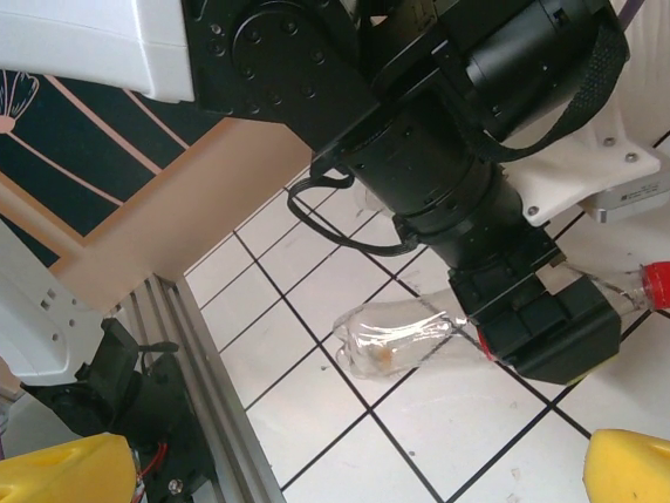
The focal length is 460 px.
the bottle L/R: Right
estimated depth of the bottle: 41.3 cm
